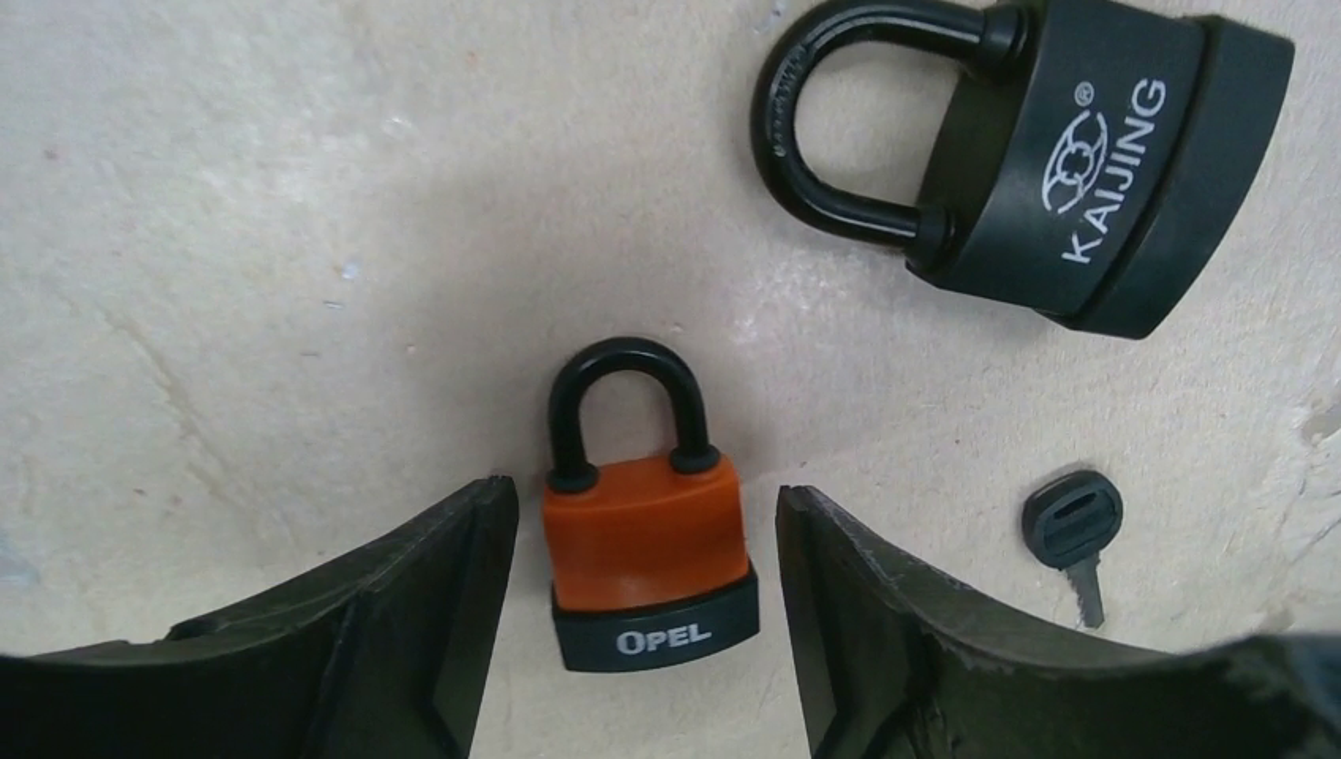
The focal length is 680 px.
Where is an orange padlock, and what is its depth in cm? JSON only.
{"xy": [644, 521], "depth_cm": 13.8}
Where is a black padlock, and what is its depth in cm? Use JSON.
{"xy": [1115, 111], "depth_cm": 11.3}
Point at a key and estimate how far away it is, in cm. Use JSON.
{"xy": [1072, 509], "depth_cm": 17.8}
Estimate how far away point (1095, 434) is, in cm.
17.5
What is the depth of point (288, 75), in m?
0.112
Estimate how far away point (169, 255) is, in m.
0.120
